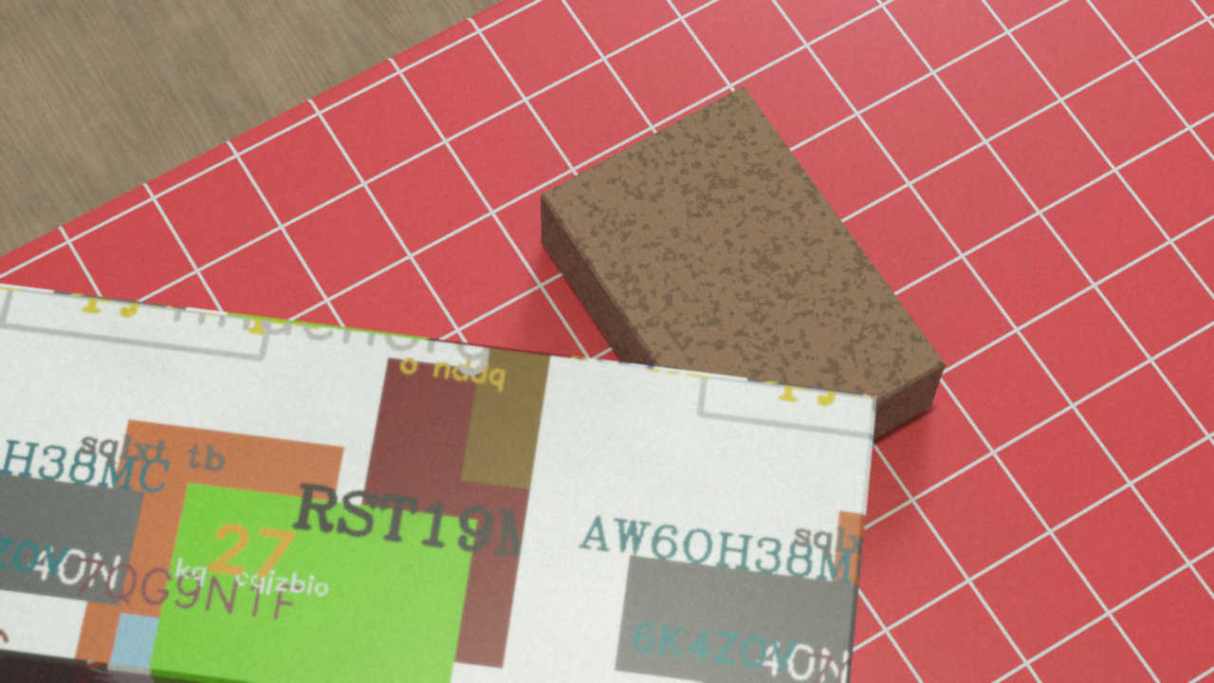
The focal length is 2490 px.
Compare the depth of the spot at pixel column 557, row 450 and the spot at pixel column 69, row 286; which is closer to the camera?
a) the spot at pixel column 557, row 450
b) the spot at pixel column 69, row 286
a)

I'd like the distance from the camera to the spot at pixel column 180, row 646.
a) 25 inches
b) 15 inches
b)

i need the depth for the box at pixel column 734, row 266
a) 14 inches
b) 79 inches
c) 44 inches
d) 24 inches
d)

